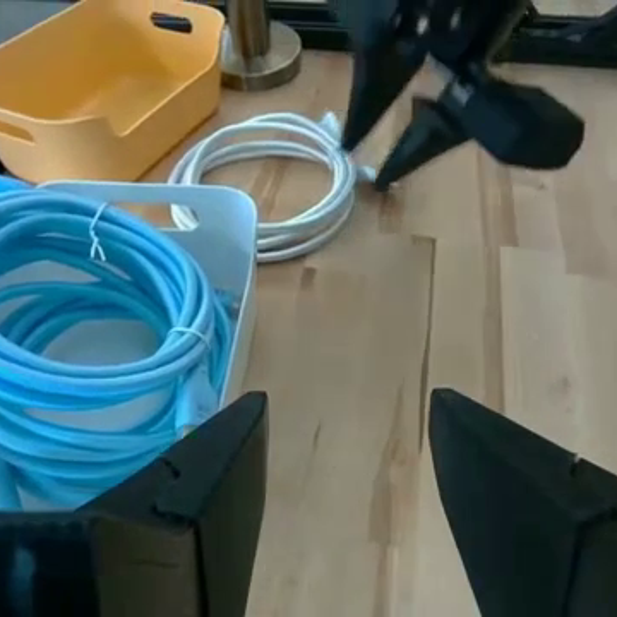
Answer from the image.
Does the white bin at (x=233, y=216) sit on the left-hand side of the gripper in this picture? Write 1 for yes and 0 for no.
1
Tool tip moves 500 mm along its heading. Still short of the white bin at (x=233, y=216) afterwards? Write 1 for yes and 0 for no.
0
